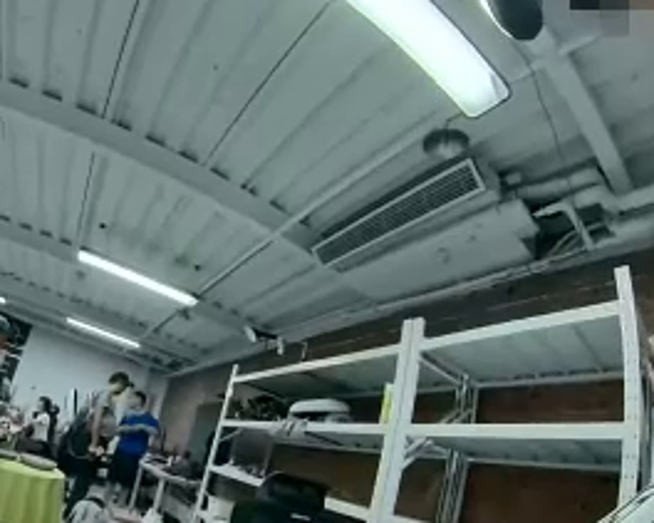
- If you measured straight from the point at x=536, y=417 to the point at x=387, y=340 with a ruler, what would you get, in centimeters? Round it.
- ~137 cm
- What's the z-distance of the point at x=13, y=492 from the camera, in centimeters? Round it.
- ~119 cm
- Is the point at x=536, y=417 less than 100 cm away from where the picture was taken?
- No
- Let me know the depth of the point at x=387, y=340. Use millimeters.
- ~3073 mm
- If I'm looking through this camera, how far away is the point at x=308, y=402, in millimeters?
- ~2430 mm
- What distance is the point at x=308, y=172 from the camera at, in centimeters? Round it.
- ~260 cm
